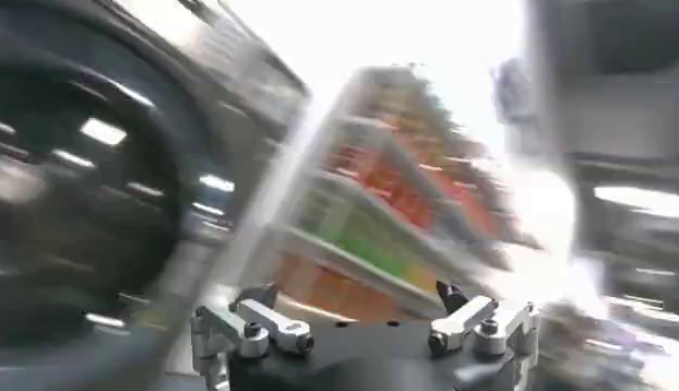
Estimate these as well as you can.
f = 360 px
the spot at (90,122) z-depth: 565 mm
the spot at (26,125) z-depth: 518 mm
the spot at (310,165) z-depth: 1679 mm
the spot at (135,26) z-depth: 547 mm
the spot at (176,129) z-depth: 632 mm
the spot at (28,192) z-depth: 535 mm
